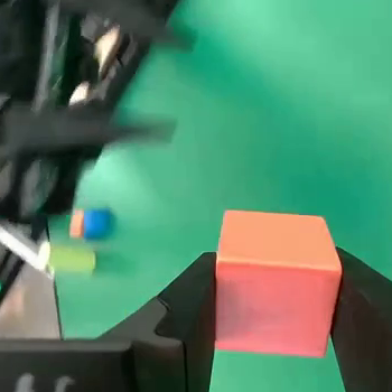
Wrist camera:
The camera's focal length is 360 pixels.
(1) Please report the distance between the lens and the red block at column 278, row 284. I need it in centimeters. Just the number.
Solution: 8.6
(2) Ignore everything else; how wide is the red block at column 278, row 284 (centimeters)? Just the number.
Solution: 2.9
